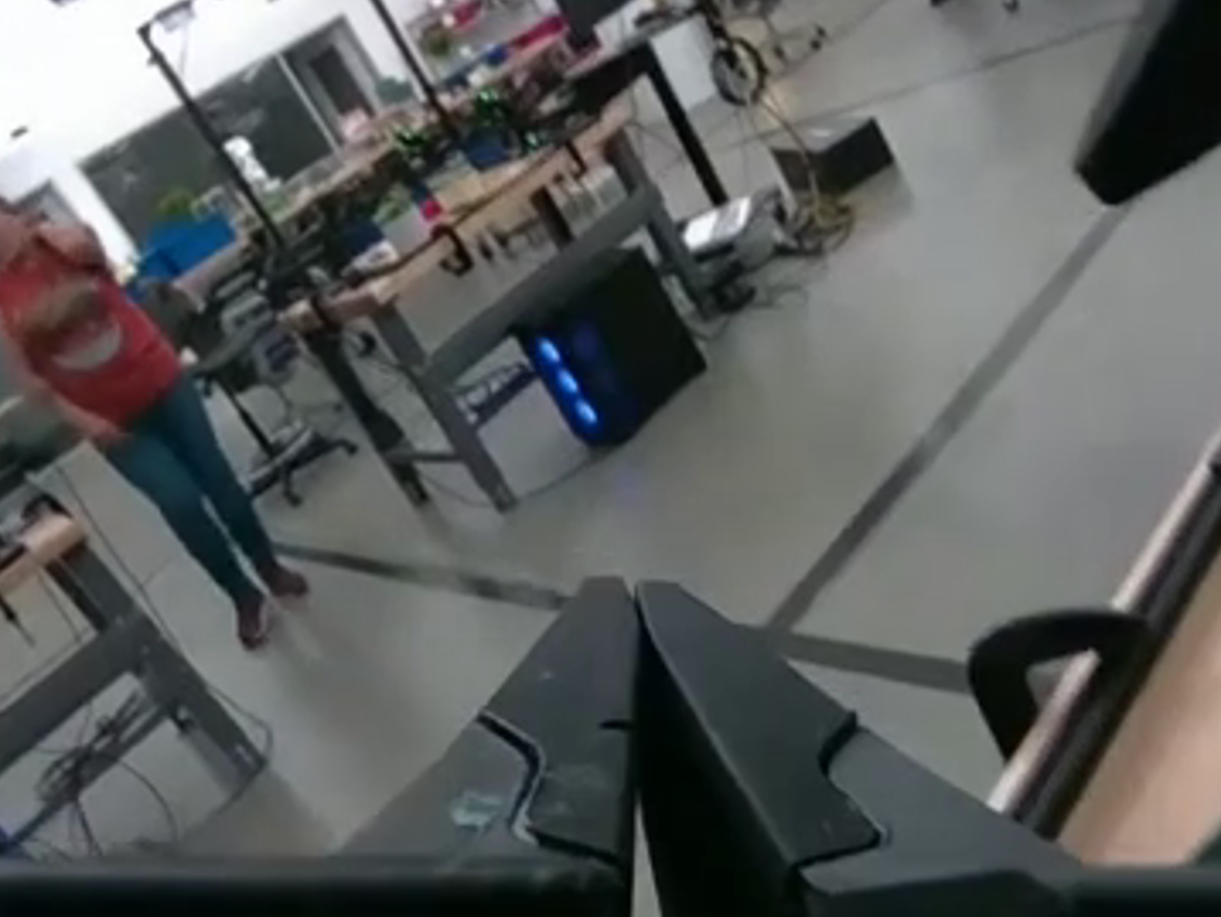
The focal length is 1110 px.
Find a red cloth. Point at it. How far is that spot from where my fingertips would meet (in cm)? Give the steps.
Where the fingertips would meet: at (652, 649), depth ≈ 11.0 cm
Red cloth: at (100, 349), depth ≈ 351.8 cm
Ahead = object depth - fingertip depth = 351.8 - 11.0 = 340.8 cm
Right of the fingertips ≈ -144.1 cm
Down from the fingertips ≈ -36.1 cm
Total distance = √(ahead² + right² + down²) = √(340.8² + (-144.1)² + (-36.1)²) = 371.8 cm
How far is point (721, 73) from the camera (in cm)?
506.8
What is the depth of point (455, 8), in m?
5.091
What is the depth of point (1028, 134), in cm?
417.0
